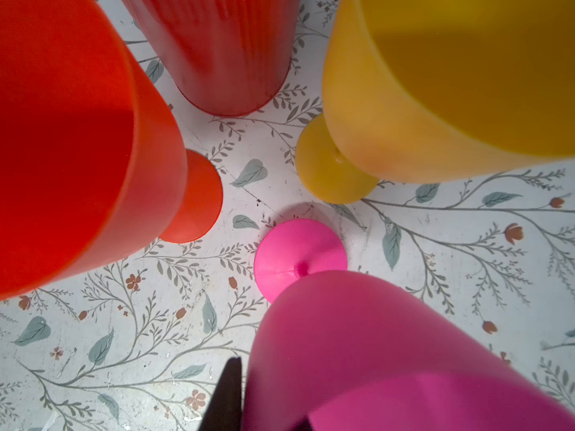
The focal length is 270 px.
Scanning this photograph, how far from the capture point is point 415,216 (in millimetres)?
239

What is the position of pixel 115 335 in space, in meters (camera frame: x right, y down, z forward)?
(-0.147, 0.096, 0.213)

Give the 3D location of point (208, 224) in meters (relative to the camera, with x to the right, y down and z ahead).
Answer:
(-0.068, 0.007, 0.222)

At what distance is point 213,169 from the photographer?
22.5 cm

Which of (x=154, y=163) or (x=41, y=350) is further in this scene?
(x=41, y=350)

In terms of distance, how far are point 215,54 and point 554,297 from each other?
0.310 m

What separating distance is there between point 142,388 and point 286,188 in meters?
0.200

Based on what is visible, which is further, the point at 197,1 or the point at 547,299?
the point at 547,299

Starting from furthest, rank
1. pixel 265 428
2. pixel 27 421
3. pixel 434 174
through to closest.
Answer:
1. pixel 27 421
2. pixel 434 174
3. pixel 265 428

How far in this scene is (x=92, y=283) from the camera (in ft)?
0.696

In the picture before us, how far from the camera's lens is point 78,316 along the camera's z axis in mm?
210

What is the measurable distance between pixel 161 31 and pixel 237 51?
1.56 inches

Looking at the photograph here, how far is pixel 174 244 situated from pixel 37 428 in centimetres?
18.9

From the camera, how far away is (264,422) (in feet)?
0.202

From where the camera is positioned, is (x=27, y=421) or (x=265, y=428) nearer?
(x=265, y=428)

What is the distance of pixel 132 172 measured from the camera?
0.060 metres

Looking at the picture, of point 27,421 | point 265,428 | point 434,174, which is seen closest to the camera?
point 265,428

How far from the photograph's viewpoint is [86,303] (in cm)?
21.1

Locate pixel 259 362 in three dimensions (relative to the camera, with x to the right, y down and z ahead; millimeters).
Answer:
(-9, 44, 85)

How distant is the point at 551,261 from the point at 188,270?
0.299 m

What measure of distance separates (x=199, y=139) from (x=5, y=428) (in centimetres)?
28.6

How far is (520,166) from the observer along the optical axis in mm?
74

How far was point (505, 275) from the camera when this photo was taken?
244 mm
